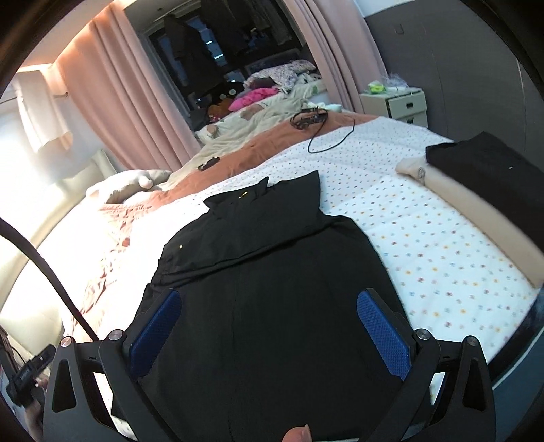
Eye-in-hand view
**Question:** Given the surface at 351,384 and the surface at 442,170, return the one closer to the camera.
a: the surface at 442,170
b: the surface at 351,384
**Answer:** b

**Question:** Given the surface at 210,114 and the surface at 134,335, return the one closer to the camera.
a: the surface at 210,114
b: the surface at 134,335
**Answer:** b

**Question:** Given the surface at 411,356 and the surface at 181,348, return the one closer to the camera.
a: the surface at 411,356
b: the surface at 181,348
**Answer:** a

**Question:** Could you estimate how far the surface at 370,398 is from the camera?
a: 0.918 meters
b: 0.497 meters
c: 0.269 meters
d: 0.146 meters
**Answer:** d

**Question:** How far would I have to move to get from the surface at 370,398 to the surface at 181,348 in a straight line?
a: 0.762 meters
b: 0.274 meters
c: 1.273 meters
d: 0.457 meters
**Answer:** b

